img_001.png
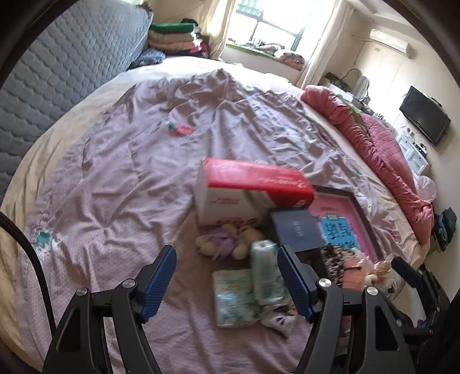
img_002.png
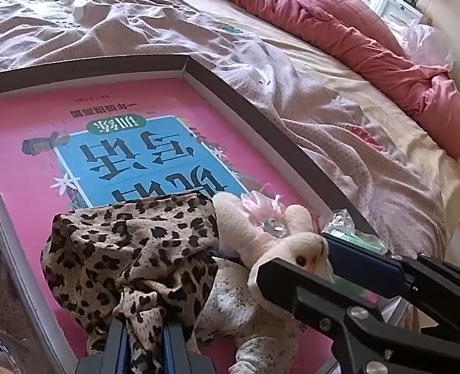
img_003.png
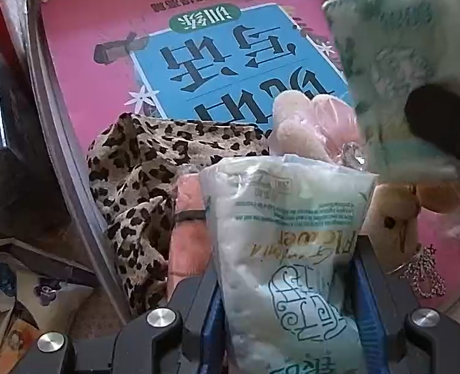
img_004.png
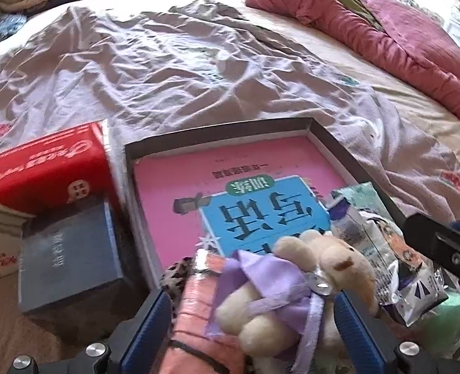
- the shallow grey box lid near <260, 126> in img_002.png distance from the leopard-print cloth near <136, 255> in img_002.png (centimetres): 20.2
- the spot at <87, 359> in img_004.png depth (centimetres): 6.4
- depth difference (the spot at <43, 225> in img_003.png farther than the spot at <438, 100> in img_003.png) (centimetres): 6.6
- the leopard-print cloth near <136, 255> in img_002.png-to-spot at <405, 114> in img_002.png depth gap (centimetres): 55.9
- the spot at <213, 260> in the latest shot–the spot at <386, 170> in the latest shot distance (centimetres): 26.3
